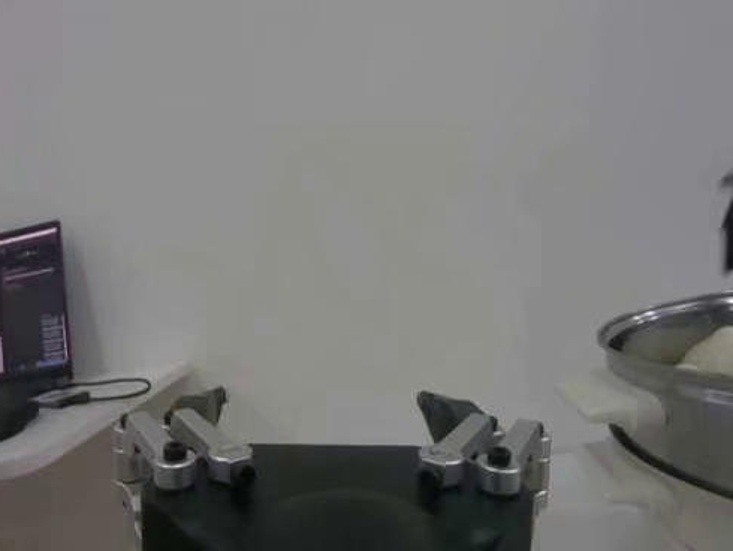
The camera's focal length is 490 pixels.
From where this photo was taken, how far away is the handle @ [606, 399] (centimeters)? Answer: 34.0 centimeters.
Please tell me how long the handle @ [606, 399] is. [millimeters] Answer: That's around 67 millimeters.
